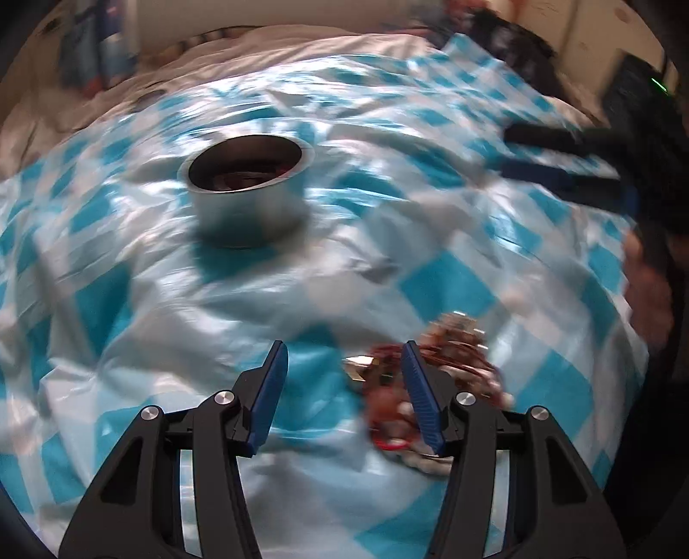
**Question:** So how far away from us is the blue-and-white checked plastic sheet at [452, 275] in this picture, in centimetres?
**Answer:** 18.2 cm

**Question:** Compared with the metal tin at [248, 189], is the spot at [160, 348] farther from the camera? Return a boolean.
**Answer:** false

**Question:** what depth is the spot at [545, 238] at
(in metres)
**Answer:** 0.209 m

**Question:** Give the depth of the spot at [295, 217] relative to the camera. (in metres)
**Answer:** 0.190 m

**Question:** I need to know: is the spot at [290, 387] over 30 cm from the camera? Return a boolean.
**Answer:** false

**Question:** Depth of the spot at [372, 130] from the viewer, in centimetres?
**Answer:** 25.8 cm

